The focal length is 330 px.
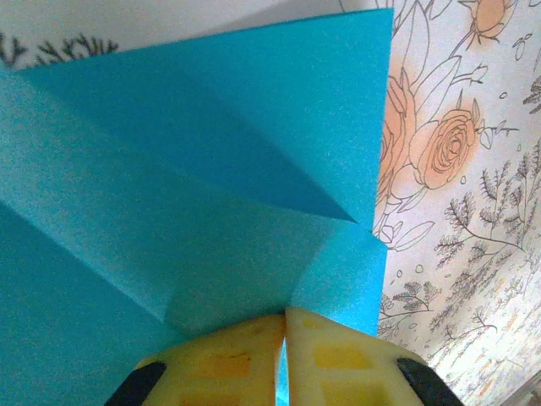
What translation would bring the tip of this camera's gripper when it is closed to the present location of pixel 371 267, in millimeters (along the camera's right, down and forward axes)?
(28, -15, 6)

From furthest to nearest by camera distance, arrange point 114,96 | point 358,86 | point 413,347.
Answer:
point 413,347
point 358,86
point 114,96

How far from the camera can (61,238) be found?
2.01 inches

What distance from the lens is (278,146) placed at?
0.06m

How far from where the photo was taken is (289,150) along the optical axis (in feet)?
0.22

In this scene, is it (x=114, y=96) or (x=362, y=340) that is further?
(x=362, y=340)

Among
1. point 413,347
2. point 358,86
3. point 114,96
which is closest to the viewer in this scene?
point 114,96

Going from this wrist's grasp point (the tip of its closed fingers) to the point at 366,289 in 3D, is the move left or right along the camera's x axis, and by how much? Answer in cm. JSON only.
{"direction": "right", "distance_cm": 2.7}

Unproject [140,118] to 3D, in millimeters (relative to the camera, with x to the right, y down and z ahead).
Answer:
(-20, -13, 50)

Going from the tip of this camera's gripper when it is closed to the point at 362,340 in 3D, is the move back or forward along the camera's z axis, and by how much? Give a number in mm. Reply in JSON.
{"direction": "back", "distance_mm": 23}

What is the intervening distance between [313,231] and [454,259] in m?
0.10

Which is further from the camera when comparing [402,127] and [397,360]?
[402,127]

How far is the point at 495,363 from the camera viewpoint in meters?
0.29

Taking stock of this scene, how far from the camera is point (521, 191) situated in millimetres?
153

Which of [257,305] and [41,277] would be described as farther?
[257,305]

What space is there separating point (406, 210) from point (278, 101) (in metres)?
0.06

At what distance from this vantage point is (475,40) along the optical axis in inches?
3.47

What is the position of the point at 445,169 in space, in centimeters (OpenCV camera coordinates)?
(5.7, -1.1, 10.8)

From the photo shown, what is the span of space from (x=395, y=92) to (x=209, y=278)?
0.06 meters

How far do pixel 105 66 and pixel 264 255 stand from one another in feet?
0.16

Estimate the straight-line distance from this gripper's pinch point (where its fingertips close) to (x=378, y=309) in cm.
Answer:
4.3

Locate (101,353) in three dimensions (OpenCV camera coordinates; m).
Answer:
(-0.034, 0.030, 0.065)

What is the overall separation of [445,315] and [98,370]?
0.525 feet

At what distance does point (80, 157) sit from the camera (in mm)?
48

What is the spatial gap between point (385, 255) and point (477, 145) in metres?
0.05

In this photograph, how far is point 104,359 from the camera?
6.6cm

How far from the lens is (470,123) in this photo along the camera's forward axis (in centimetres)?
10.4
